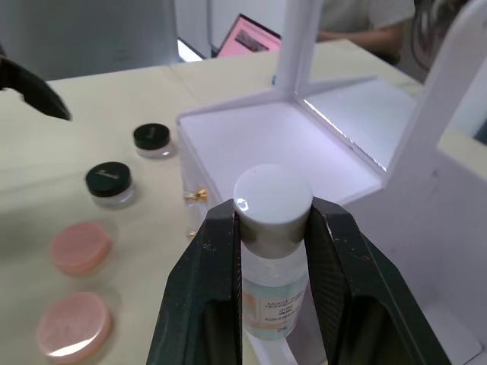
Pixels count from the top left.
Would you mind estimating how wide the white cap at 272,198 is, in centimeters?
2.1 cm.
